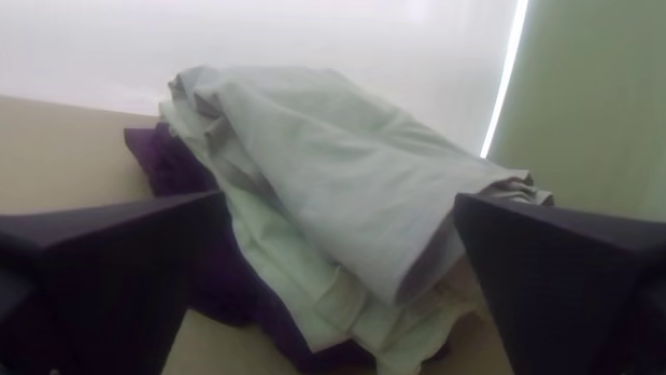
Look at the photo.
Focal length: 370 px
Estimate how far pixel (x=475, y=250) lies from pixel (x=324, y=267) in the physical scene. (in mm) Roughly is fine. -> 100 millimeters
At what distance from the camera does pixel (x=281, y=339) appear, in mm? Roughly is fine. -> 197 millimeters
Depth comparison between pixel (x=516, y=126) and pixel (x=421, y=197): which is farther? -> Pixel (x=516, y=126)
Which of pixel (x=129, y=135) or pixel (x=59, y=67) is the shorter distance from the camera? -> Pixel (x=129, y=135)
Depth of pixel (x=475, y=250) from the viewer, in mm? Roughly is fine. -> 97 millimeters
